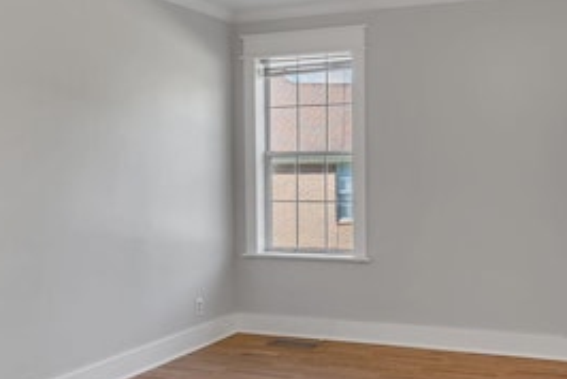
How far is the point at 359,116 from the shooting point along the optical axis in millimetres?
4902

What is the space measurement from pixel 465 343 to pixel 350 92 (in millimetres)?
1969

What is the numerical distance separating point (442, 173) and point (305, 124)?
118cm

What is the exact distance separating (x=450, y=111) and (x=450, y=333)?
1523 millimetres

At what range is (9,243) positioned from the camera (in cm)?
373

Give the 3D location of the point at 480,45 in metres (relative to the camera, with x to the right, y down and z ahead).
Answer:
(1.34, -0.97, 4.46)

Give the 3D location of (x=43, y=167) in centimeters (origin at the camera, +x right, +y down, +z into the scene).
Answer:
(-126, -13, 389)

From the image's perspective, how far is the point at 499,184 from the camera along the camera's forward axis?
14.5 ft

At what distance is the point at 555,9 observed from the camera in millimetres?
4221

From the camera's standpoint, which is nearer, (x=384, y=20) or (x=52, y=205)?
(x=52, y=205)

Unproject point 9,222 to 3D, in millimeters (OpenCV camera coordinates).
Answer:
(-1359, 160, 3723)

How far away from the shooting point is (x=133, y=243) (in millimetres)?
4481

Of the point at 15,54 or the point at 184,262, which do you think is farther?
the point at 184,262

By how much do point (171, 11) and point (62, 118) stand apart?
1218mm

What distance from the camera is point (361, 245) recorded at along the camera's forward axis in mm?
4953

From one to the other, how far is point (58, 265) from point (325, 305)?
1.95 m

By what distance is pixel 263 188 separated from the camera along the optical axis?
5438 millimetres

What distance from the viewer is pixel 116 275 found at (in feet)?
14.3

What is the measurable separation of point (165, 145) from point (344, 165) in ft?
4.24

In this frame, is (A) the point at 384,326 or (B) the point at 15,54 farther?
(A) the point at 384,326

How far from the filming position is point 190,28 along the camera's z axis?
4.96 metres
